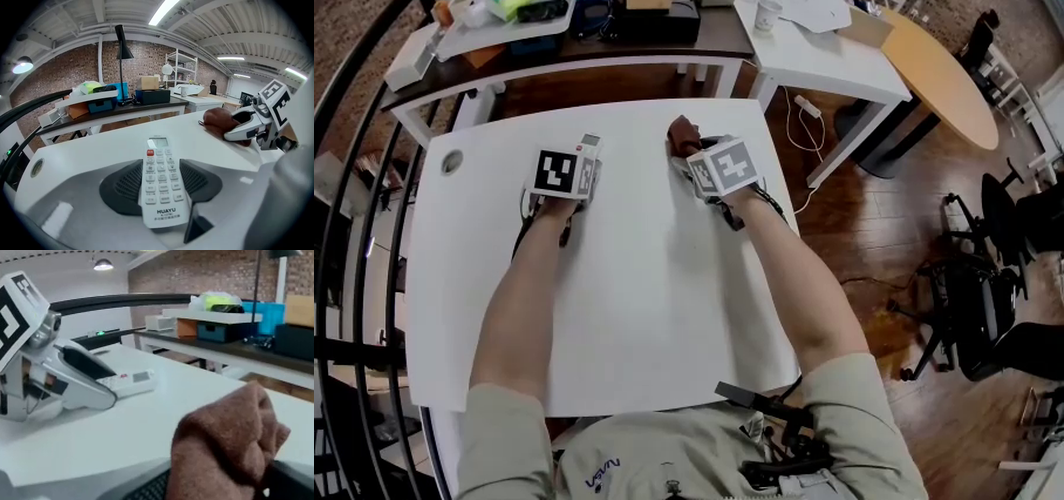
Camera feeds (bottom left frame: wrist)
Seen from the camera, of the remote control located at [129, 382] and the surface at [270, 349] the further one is the surface at [270, 349].
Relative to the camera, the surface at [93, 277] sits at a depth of 5.34 metres.
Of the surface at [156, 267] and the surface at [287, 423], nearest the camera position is the surface at [287, 423].
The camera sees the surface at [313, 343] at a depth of 0.26 metres.
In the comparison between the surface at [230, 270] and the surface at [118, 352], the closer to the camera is the surface at [118, 352].
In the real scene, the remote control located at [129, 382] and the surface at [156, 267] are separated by 5.31 metres, point to point.
